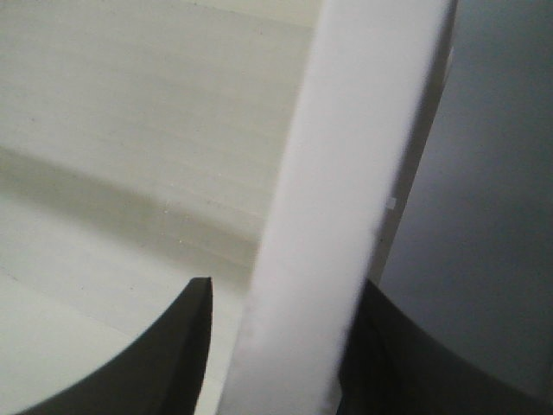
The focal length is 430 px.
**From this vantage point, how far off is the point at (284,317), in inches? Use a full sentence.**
The range from the camera to the point at (284,317) is 2.6in.

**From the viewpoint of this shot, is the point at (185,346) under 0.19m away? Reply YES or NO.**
YES

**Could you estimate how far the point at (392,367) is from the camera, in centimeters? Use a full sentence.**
The point at (392,367) sits 7.6cm from the camera.

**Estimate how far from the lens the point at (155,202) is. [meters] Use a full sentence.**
From where the picture was taken, the point at (155,202) is about 0.312m away.

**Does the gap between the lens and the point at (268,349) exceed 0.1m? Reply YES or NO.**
NO

